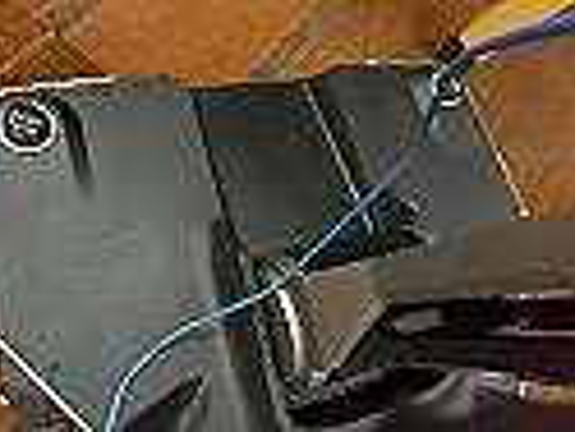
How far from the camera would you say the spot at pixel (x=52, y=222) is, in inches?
15.0 in
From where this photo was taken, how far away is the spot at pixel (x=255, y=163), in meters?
0.506 m
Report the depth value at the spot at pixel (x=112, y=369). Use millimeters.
356 mm
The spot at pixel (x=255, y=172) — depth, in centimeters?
50.0 cm
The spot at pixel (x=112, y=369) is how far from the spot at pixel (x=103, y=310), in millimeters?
53 mm
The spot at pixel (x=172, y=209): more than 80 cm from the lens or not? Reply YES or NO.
NO
